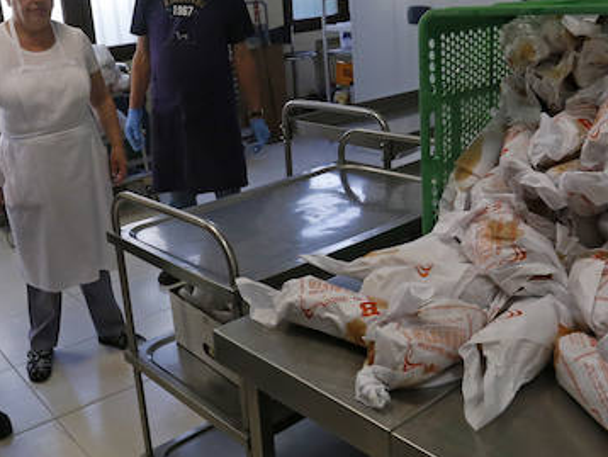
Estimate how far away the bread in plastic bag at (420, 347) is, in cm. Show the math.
Edge pixels: (354, 380), (485, 312)
True span ≈ 17.3 cm
Span in the image = √((485 - 354)² + (380 - 312)²) = 148 px
Focal length ≈ 710 px
Distance = focal length × true span / span in the image = 710 × 17.3 / 148 = 83.0 cm
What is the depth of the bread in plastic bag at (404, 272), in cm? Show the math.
Edge pixels: (315, 267), (487, 278)
True span ≈ 22.8 cm
Span in the image = √((487 - 315)² + (278 - 267)²) = 172 px
Distance = focal length × true span / span in the image = 710 × 22.8 / 172 = 94.1 cm
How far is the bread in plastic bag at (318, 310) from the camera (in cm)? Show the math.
Edge pixels: (237, 285), (379, 317)
True span ≈ 19.8 cm
Span in the image = √((379 - 237)² + (317 - 285)²) = 146 px
Distance = focal length × true span / span in the image = 710 × 19.8 / 146 = 96.3 cm
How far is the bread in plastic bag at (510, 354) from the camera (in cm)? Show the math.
Edge pixels: (567, 306), (465, 420)
True span ≈ 17.2 cm
Span in the image = √((567 - 465)² + (420 - 306)²) = 153 px
Distance = focal length × true span / span in the image = 710 × 17.2 / 153 = 79.8 cm
